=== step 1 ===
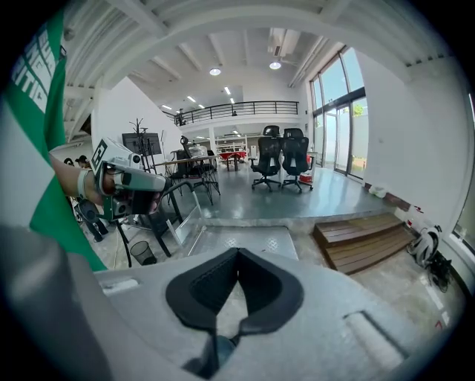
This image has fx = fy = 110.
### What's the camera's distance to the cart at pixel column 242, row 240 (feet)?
4 feet

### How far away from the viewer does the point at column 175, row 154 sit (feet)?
12 feet

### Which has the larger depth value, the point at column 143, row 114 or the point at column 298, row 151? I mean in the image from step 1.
The point at column 143, row 114

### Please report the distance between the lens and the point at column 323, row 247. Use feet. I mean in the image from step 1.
3 feet

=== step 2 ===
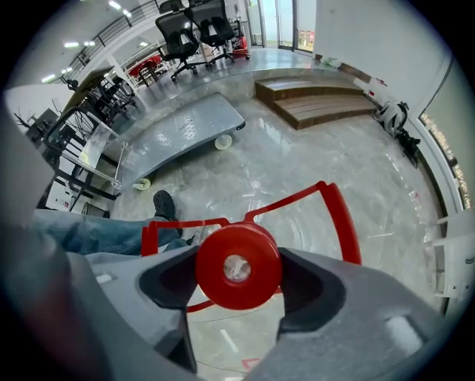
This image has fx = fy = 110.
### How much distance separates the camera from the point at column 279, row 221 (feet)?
2 feet

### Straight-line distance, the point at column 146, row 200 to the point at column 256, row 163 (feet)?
3 feet

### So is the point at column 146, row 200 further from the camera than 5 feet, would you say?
No

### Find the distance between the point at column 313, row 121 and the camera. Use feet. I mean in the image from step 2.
2 feet

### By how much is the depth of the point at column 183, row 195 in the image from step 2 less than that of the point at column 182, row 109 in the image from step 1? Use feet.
18 feet

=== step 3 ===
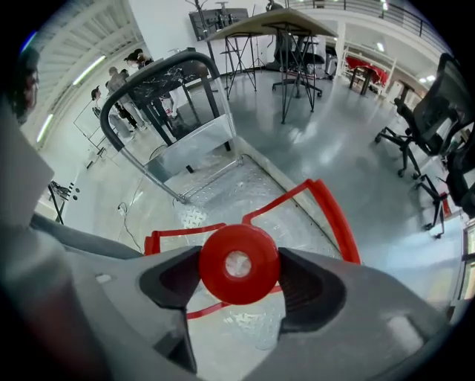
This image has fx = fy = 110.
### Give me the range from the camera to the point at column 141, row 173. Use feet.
4 feet

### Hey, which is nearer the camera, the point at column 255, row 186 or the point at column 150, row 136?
The point at column 255, row 186

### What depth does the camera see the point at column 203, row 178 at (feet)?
3 feet

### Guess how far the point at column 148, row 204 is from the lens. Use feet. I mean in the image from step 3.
3 feet

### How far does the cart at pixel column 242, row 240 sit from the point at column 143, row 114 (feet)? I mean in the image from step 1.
14 feet

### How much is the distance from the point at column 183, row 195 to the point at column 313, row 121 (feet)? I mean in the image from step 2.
4 feet

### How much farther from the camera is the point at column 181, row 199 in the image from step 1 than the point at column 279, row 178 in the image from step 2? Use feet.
5 feet

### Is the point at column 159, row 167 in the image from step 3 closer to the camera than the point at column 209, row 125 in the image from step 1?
Yes

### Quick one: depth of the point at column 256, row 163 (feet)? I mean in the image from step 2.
2 feet

